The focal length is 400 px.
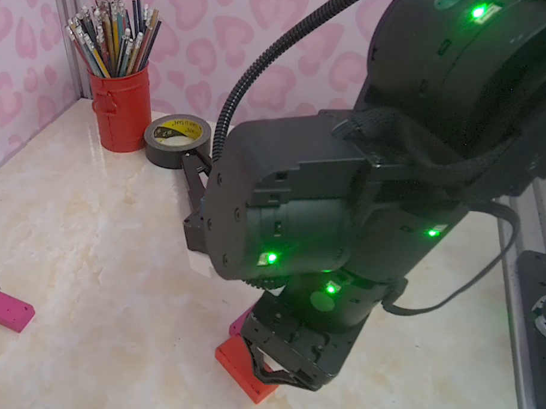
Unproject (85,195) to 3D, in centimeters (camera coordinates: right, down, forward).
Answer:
(-27.3, -1.6, 55.1)

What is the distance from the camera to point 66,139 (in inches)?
25.65

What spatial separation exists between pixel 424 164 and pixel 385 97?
0.04 m

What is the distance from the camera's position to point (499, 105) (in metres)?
0.17

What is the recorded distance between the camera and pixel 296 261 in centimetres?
18.7

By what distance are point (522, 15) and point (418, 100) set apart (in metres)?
0.04

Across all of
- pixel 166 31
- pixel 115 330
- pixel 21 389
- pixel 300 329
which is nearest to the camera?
pixel 300 329

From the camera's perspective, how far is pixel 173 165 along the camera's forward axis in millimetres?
610

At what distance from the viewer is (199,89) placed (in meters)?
0.76

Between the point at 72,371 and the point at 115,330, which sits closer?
the point at 72,371

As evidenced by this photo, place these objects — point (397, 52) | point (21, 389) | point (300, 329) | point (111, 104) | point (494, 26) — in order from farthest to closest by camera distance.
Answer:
point (111, 104) > point (21, 389) > point (300, 329) > point (397, 52) > point (494, 26)

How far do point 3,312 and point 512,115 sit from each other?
1.448 feet

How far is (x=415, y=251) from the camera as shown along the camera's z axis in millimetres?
213

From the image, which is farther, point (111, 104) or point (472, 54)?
point (111, 104)

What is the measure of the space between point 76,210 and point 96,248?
0.273 ft

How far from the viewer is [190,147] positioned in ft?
1.98

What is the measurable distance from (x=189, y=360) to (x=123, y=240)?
7.40 inches

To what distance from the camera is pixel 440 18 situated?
0.18 metres

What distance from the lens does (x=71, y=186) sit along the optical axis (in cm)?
56.0

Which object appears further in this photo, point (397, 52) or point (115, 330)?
point (115, 330)

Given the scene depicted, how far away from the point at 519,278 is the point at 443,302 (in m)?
0.10

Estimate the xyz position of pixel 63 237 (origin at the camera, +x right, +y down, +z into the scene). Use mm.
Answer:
(-276, 37, 484)

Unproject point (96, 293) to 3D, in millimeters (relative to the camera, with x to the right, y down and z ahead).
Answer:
(-203, 95, 426)
